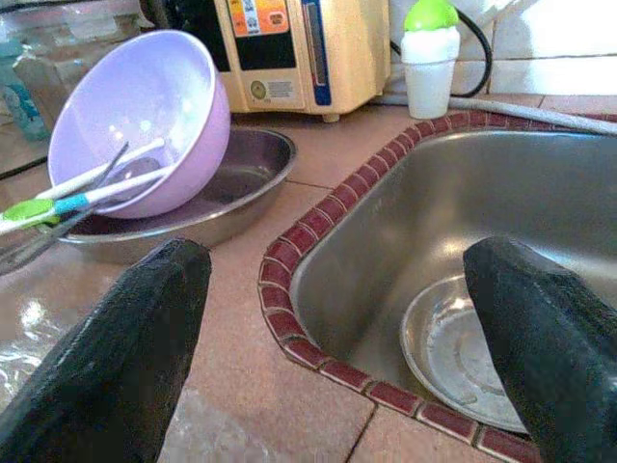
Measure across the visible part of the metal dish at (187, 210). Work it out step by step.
Physical size: about 14.5 cm
Endpoints: (106, 261), (294, 144)
Apparent size = sqrt((294 - 106)^2 + (261 - 144)^2) = 221 px
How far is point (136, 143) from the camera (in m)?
0.319
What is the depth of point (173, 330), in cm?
7.6
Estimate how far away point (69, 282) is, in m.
0.231
